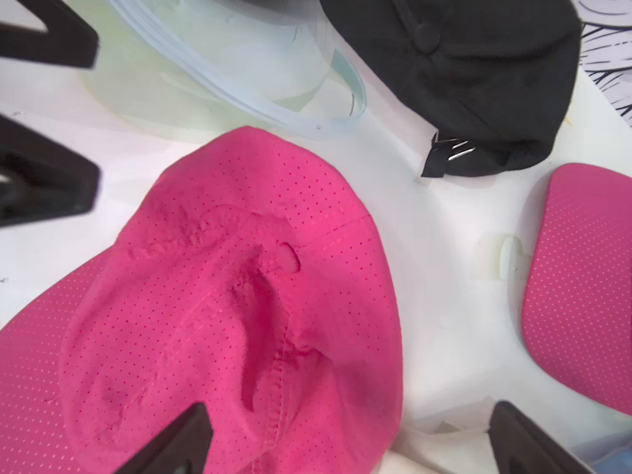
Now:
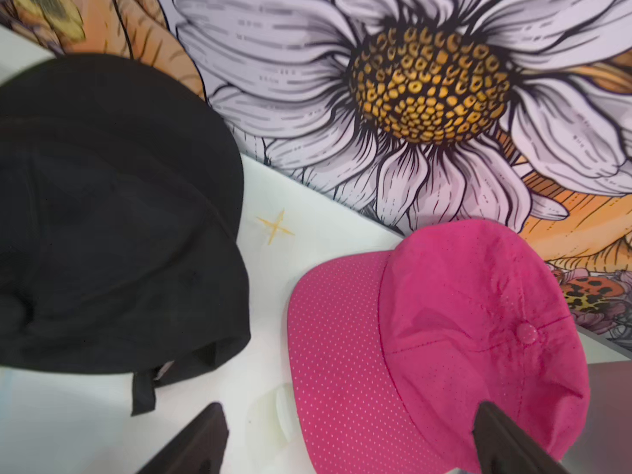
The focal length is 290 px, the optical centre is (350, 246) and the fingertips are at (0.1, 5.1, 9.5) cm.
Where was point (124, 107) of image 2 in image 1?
out of view
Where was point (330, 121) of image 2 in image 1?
out of view
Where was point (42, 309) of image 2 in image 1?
[443, 48]
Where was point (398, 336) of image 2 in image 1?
out of view
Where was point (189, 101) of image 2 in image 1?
out of view
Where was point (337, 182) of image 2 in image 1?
out of view
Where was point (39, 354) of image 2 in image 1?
[423, 83]
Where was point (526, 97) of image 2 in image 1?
out of view
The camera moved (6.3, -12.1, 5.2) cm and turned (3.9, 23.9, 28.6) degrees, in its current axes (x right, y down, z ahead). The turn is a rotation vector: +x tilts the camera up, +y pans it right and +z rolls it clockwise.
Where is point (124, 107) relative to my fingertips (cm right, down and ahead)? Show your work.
In image 1: out of view, so can't triangulate
Depth: about 18.9 cm
Right of the camera: about -14.7 cm
Down from the camera: about -8.5 cm
From the fingertips = (right, down, depth) - fingertips = (-14.7, -8.5, 18.9) - (0.1, 5.1, 9.5) = (-14.8, -13.6, 9.4) cm
Would the fingertips close on that exact spot? no
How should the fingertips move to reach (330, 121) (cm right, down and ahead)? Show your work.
In image 1: out of view, so can't triangulate
Depth: about 22.8 cm
Right of the camera: about -1.6 cm
Down from the camera: about -9.2 cm
From the fingertips = (right, down, depth) - fingertips = (-1.6, -9.2, 22.8) - (0.1, 5.1, 9.5) = (-1.7, -14.3, 13.3) cm
Would the fingertips close on that exact spot? no
